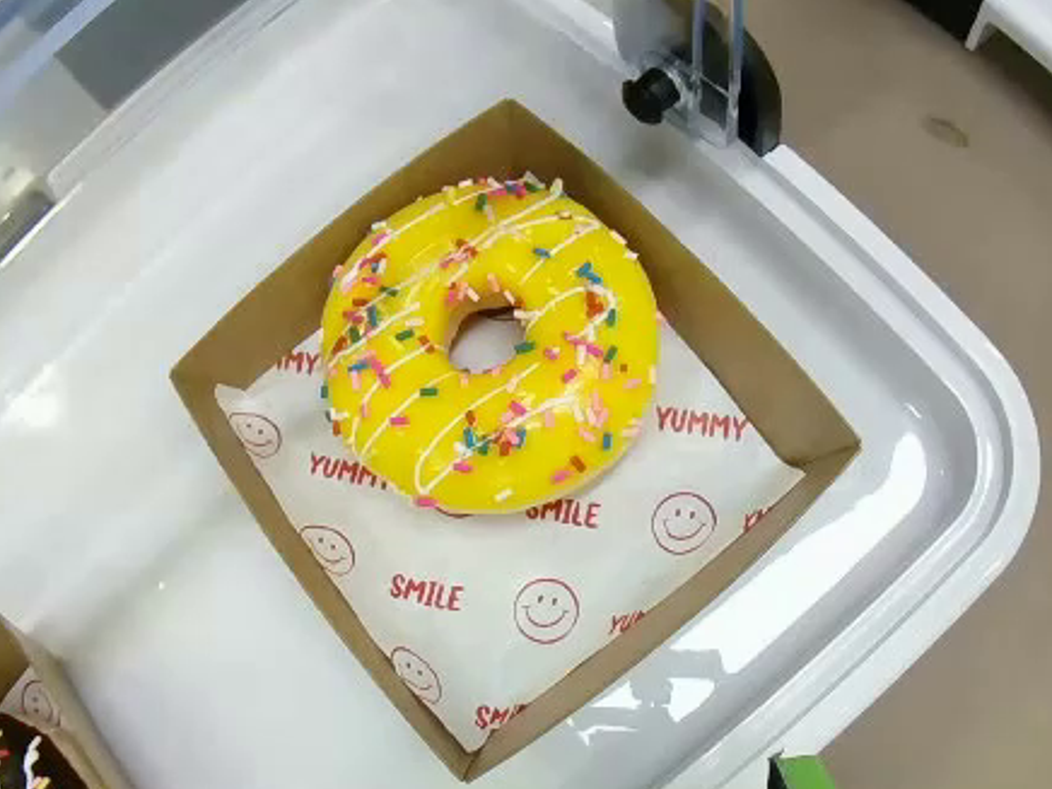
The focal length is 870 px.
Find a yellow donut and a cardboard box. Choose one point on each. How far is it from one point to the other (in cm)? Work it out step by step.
Yellow donut: at (500, 440), depth ≈ 21.4 cm
Cardboard box: at (505, 141), depth ≈ 24.1 cm
Difference across the image ≈ 9.2 cm
Depth difference = 24.1 − 21.4 = 2.7 cm
Straight-line distance = √(difference across the image² + depth difference²) = √(9.2² + 2.7²) = 9.6 cm
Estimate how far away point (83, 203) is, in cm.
28.1
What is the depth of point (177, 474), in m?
0.268
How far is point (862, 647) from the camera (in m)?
0.206
